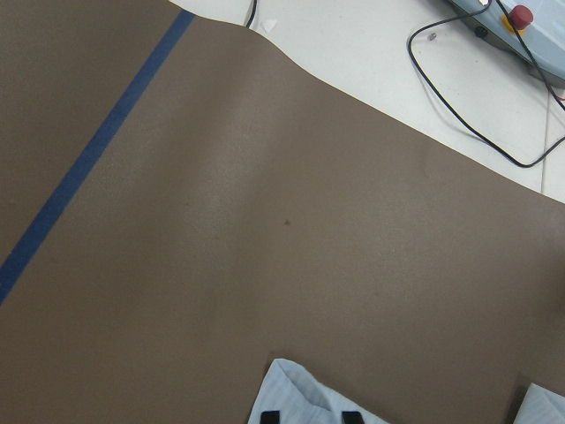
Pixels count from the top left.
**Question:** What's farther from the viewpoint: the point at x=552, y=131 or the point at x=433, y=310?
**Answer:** the point at x=552, y=131

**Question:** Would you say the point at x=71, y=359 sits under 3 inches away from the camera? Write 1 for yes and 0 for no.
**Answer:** 0

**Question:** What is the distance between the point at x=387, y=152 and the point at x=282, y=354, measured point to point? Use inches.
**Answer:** approx. 6.3 inches

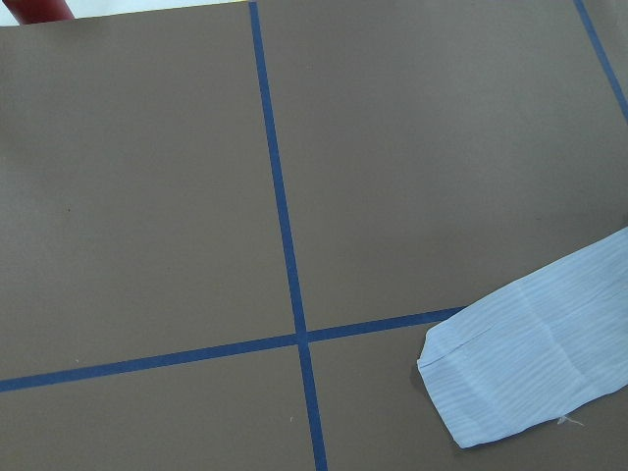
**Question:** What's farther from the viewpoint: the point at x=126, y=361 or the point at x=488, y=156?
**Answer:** the point at x=488, y=156

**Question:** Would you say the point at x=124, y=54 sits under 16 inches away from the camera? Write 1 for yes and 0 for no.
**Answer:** 0

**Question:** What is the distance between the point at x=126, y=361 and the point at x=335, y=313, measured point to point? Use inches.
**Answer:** approx. 7.7 inches

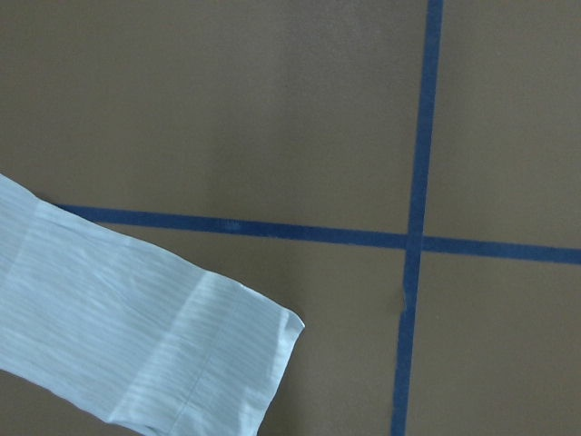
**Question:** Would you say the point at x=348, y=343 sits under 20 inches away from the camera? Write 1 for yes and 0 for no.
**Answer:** 1

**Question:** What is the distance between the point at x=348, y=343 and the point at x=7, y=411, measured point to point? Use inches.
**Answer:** approx. 9.6 inches

